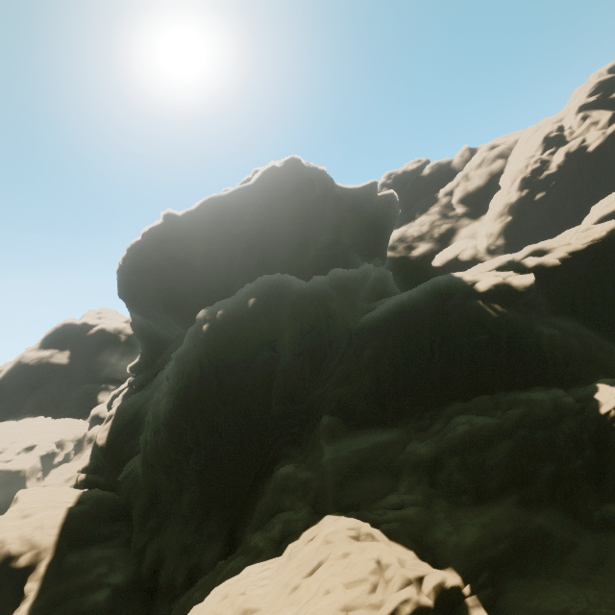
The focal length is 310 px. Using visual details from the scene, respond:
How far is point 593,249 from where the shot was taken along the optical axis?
1001 inches

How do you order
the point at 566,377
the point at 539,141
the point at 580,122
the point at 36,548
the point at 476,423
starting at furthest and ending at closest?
the point at 539,141
the point at 580,122
the point at 36,548
the point at 566,377
the point at 476,423

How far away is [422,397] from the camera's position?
2277cm

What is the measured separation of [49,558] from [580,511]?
35642 millimetres

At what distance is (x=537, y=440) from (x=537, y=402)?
278cm

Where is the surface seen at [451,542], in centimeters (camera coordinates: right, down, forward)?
(569, 931, 1219)

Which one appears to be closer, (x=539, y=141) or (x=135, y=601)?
(x=135, y=601)

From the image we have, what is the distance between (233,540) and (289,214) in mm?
37276

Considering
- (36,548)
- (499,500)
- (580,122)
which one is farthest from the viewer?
(580,122)

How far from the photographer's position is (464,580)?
36.0ft

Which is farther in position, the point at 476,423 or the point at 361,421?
the point at 361,421

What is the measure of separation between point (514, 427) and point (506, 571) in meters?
7.49

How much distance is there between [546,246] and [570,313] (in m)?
6.04

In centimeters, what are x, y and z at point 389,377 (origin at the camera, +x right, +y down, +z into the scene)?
(637, 540, 2383)

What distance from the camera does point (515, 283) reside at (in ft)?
77.6

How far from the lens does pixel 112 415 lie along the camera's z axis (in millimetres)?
43438

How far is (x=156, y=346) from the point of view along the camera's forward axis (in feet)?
177

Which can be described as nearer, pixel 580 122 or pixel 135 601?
pixel 135 601

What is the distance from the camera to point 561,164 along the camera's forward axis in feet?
198

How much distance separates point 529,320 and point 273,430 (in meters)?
21.5

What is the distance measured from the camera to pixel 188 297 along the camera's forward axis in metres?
45.2

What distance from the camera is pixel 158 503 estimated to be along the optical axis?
89.0 feet

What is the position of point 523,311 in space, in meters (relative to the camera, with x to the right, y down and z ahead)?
(16.08, 0.32, 22.92)
